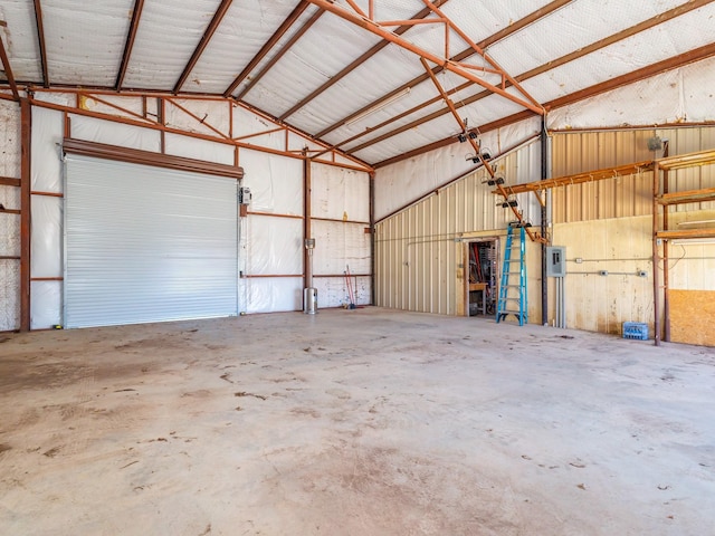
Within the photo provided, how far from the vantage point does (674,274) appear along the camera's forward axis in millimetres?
6078

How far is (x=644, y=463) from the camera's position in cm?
232

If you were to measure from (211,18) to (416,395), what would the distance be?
6.39m

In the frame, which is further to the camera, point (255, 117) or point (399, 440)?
point (255, 117)

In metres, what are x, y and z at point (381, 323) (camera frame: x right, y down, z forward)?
(0.52, 1.19, 8.14)

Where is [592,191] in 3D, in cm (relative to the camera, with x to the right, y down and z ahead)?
(435, -142, 701)

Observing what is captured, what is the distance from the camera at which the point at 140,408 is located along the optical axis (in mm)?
3227

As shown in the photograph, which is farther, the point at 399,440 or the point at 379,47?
the point at 379,47

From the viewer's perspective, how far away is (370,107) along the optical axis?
8.59 meters

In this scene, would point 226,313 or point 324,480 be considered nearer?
point 324,480

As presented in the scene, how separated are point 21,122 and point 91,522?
818 cm

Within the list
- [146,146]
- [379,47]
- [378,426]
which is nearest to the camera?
[378,426]

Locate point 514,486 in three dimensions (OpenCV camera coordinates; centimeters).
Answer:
(86, 120, 208)

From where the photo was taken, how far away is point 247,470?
2240 millimetres

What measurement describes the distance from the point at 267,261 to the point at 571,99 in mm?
7530

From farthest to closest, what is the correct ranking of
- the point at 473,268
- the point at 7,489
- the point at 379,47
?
1. the point at 473,268
2. the point at 379,47
3. the point at 7,489

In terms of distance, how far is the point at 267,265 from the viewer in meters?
9.84

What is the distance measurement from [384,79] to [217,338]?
5.83 m

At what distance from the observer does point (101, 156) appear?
763 centimetres

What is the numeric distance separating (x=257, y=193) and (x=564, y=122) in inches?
278

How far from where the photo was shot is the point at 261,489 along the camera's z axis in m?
2.05

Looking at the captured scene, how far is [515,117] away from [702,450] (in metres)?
7.20

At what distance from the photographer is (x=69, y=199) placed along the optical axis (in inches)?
290
